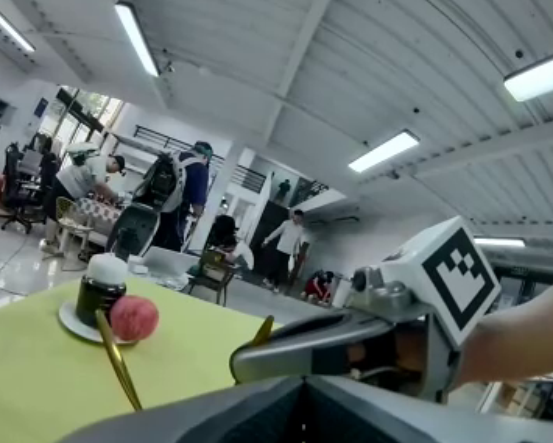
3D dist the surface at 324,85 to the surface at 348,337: 2.57 m
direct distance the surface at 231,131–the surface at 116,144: 2.03 m
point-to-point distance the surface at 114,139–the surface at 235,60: 2.74 m
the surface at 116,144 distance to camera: 3.70 m
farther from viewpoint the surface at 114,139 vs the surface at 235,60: the surface at 114,139
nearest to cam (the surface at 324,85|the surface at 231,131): the surface at 324,85
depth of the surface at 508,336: 0.12 m
